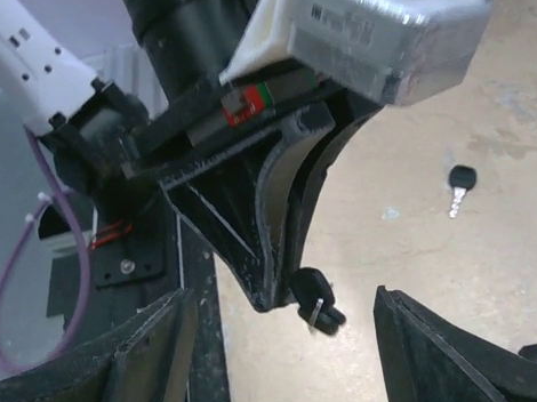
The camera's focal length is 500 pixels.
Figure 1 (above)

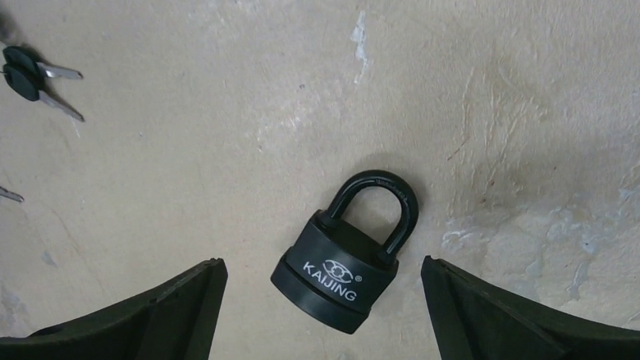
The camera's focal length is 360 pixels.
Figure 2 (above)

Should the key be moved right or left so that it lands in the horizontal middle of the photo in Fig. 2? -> right
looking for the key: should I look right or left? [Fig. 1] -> right
